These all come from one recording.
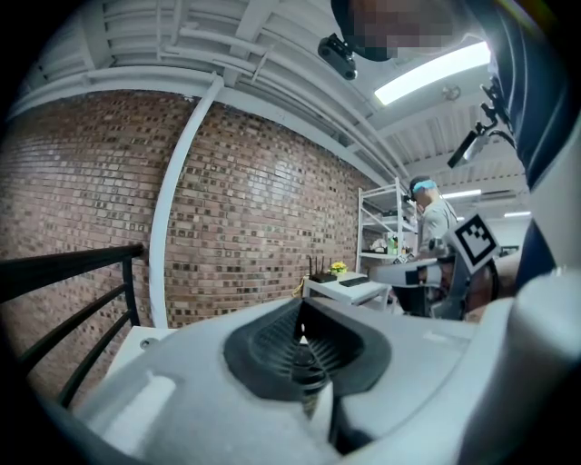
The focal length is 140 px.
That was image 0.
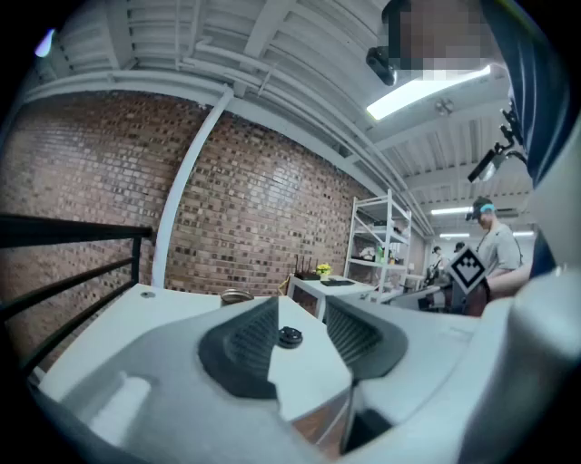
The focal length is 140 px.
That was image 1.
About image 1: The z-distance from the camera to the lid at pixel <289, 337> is 0.36 meters.
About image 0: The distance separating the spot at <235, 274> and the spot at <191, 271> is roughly 0.34 meters.
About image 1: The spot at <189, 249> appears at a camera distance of 1.00 meters.
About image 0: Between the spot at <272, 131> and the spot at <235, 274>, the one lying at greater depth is the spot at <272, 131>.
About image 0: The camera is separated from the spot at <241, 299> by 1.03 meters.
